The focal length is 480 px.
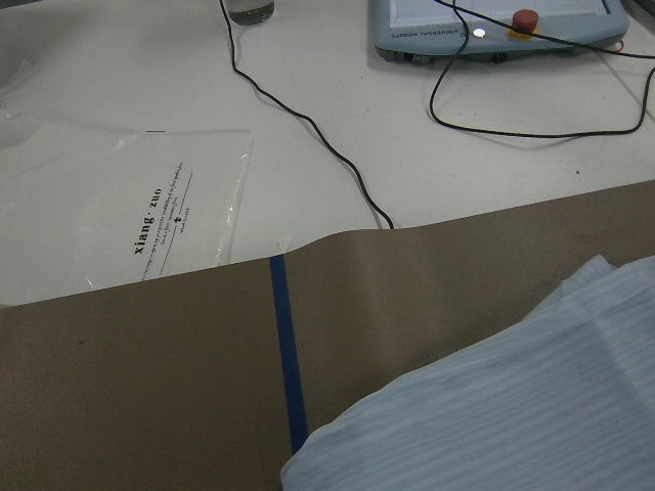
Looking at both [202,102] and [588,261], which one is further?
[202,102]

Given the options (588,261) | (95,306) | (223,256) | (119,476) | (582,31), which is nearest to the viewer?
(119,476)

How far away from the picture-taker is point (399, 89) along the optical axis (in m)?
0.58

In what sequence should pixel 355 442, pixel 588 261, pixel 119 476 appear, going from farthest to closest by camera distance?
1. pixel 588 261
2. pixel 119 476
3. pixel 355 442

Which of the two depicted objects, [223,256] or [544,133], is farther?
[544,133]

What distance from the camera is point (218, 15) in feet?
2.36

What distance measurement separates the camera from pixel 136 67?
665 millimetres

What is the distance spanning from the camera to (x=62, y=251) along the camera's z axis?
1.569 feet

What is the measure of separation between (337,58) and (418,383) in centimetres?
49.3

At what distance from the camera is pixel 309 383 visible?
280 mm

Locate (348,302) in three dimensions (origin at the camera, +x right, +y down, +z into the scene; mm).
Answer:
(13, 34, 304)

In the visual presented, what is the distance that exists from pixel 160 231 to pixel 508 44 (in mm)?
446

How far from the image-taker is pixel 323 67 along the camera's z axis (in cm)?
61.9

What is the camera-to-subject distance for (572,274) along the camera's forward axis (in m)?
0.30

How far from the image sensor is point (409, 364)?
11.06 inches

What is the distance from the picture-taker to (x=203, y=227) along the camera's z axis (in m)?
0.48

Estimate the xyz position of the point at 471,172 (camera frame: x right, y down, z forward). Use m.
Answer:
(0.148, -0.079, 0.494)

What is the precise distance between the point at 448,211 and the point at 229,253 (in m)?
0.22

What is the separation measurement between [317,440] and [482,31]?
524 millimetres

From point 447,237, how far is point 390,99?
298 millimetres

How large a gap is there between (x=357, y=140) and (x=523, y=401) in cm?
35.4

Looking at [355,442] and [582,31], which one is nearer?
[355,442]

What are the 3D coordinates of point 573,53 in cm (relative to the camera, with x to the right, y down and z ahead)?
(30.0, -23.8, 57.9)
